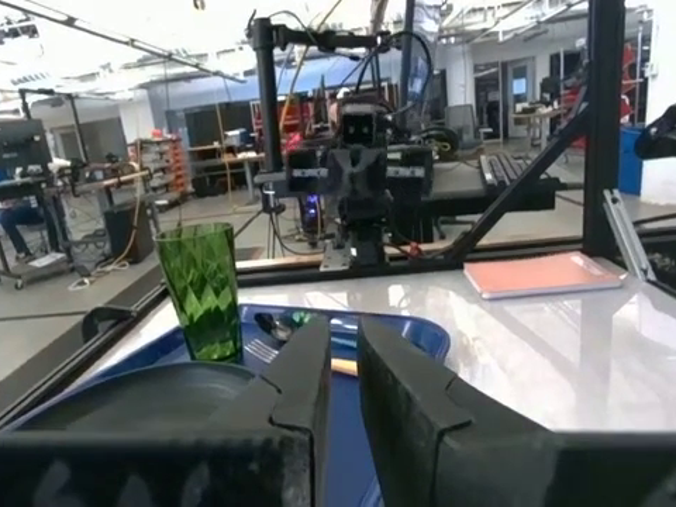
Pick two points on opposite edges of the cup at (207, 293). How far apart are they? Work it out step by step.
Real span ≈ 7.3 cm
Opposite edges: (171, 296), (235, 291)
Apparent span = sqrt((235 - 171)^2 + (296 - 291)^2) = 64 px
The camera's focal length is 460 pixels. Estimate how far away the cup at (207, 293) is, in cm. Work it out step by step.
Depth = focal length * real span / apparent span = 460 * 7.3 / 64 = 52.5 cm
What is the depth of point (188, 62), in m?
5.206
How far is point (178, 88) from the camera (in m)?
5.301
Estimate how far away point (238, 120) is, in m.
5.396
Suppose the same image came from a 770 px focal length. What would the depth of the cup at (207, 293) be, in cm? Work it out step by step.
Depth = focal length * real span / apparent span = 770 * 7.3 / 64 = 87.8 cm
